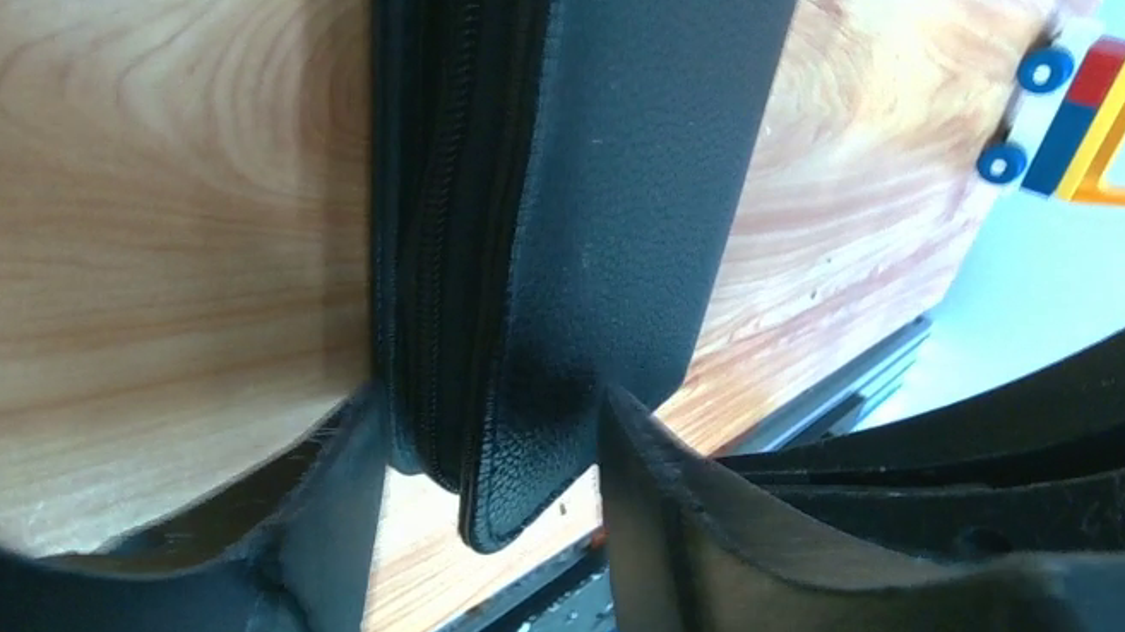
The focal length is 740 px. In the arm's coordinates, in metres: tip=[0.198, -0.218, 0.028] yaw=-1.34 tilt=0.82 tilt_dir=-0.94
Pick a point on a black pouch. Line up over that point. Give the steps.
Black pouch: pixel (584, 12)
Going straight down, the gripper lands at: (492, 402)
Gap right in the picture ≈ 0.011 m
Gap up in the picture ≈ 0.074 m
Picture right, in the arm's axes = (cos(yaw), sin(yaw)) = (cos(-1.34), sin(-1.34)) = (0.229, -0.973)
Picture up, in the arm's axes = (-sin(yaw), cos(yaw)) = (0.973, 0.229)
Move = gap right × picture right + gap up × picture up = 0.011 × (0.229, -0.973) + 0.074 × (0.973, 0.229) = (0.075, 0.006) m
New position = tip + move = (0.198, -0.218) + (0.075, 0.006) = (0.273, -0.212) m
Distance to move = √(0.075² + 0.006²) = 0.075 m
Already lined up (within 0.02 m)? 0.075 ≥ 0.02, so no
